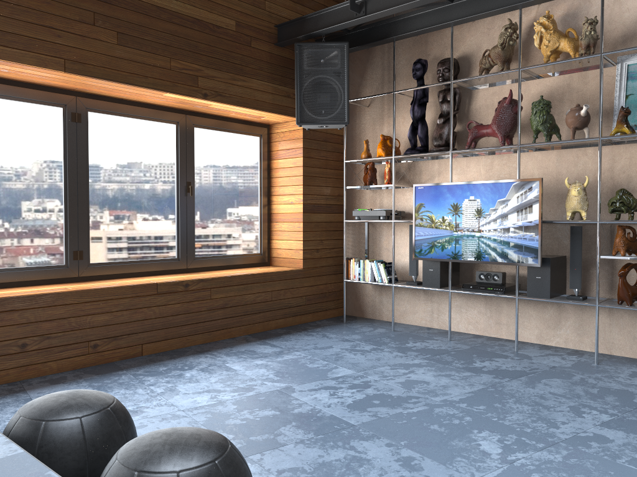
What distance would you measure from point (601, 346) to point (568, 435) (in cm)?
185

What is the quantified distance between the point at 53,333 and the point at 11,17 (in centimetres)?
197

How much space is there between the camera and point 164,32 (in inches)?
162

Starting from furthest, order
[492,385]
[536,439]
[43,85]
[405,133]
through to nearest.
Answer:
[405,133] > [43,85] > [492,385] > [536,439]

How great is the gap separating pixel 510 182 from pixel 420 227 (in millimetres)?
832

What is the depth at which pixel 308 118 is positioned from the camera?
186 inches

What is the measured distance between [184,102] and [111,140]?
65 centimetres

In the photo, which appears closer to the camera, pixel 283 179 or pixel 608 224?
pixel 608 224

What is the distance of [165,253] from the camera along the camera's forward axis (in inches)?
185

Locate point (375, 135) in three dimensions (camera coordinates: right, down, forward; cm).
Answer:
(57, -101, 548)

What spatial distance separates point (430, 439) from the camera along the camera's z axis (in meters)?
2.51

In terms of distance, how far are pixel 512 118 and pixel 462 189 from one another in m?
0.65

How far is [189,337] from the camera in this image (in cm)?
434

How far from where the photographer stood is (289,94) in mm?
5101

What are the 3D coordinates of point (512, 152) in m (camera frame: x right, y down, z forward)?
(1.60, -0.70, 4.54)

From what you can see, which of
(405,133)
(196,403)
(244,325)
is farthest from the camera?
(405,133)

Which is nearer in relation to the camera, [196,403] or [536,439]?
[536,439]

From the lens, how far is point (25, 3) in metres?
3.40

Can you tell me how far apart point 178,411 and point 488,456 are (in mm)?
1544

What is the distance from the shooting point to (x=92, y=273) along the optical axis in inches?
166

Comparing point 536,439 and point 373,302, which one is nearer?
point 536,439

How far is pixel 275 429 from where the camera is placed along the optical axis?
2630mm

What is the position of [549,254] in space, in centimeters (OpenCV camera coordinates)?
(183, 14, 436)
